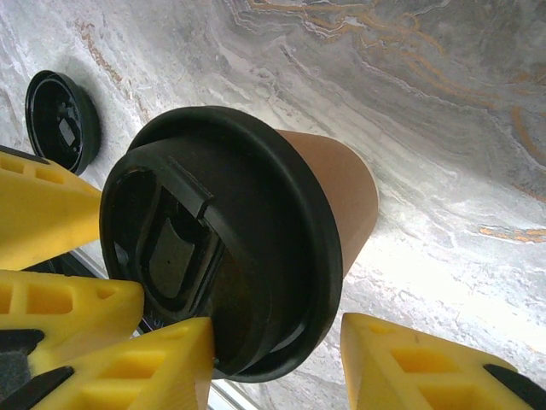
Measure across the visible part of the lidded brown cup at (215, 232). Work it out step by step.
Physical span ≈ 7.3 cm
Edge pixels: (116, 163), (334, 315)
Apparent span = √((334 - 116)² + (315 - 163)²) = 266 px
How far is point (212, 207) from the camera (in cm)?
7.3
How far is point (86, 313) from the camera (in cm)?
8.4
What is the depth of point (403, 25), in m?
0.141
